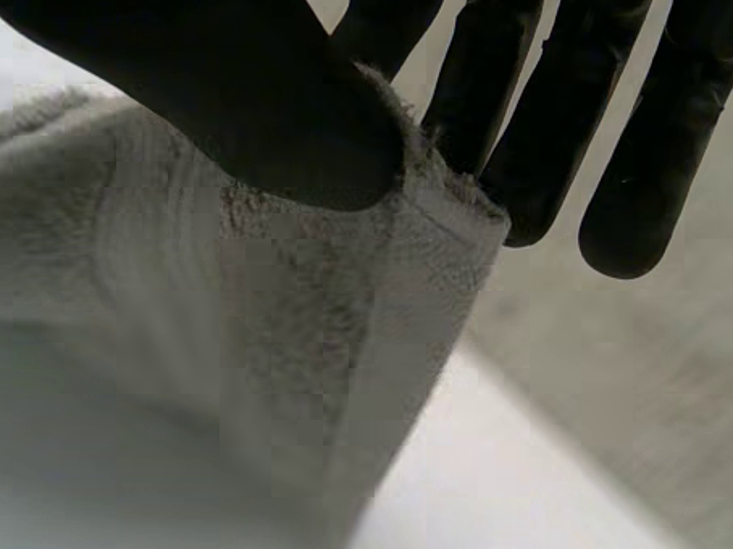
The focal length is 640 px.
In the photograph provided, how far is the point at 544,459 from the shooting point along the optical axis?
584 millimetres

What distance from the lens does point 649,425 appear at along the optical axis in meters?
0.627

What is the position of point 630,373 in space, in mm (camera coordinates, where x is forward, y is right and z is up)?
(626, 268, -101)

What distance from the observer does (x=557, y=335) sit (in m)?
0.647

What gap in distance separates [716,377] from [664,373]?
0.157 ft

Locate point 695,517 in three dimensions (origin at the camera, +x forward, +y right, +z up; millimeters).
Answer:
(621, 333, -247)

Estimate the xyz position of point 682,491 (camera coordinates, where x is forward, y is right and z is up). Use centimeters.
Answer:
(62.7, 32.2, -22.2)

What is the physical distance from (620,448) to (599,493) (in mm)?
72

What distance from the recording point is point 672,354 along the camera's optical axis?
611 mm

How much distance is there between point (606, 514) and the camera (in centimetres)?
56.8

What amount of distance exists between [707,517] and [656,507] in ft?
0.175

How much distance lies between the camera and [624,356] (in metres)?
0.626

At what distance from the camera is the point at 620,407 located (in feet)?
2.076

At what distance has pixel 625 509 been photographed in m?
0.588

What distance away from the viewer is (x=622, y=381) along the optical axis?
0.630 m
